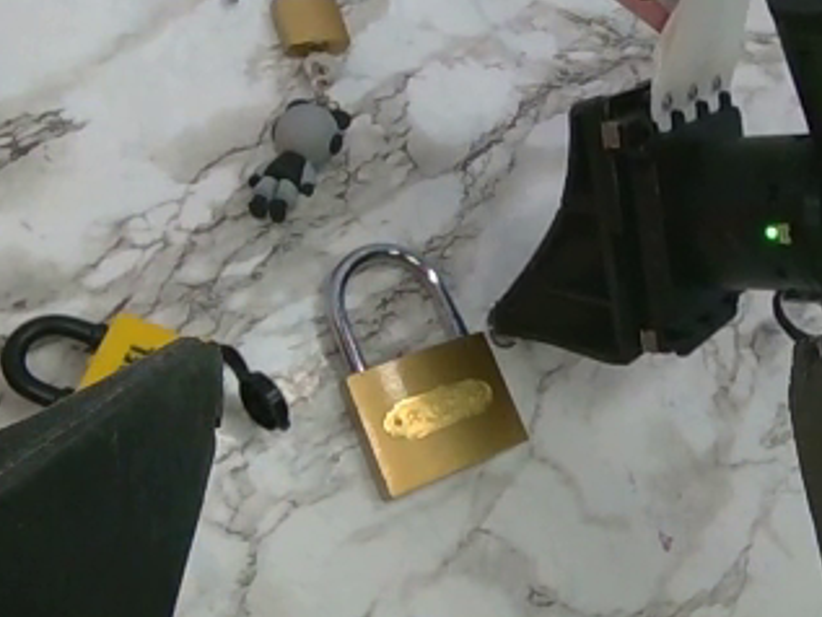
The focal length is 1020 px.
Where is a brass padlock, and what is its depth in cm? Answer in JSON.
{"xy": [436, 413], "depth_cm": 40.4}
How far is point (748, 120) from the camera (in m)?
0.59
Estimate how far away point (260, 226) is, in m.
0.41
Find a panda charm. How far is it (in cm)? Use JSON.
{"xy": [309, 130], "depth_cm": 41.9}
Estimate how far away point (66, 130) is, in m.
0.39
